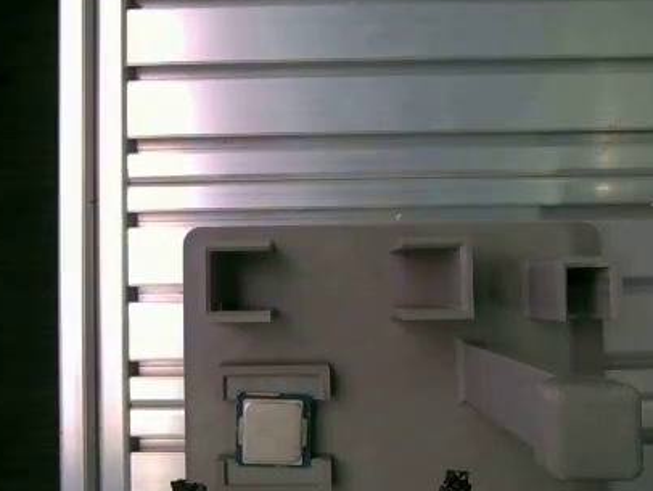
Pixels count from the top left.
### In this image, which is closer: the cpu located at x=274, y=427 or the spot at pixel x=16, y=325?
cpu located at x=274, y=427

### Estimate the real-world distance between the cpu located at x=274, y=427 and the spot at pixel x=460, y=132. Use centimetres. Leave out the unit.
18.3

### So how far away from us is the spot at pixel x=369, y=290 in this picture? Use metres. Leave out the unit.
0.333

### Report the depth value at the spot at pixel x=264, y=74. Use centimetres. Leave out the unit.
34.5

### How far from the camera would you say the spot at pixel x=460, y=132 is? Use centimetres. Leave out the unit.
34.7

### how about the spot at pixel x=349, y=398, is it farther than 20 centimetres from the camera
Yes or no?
yes

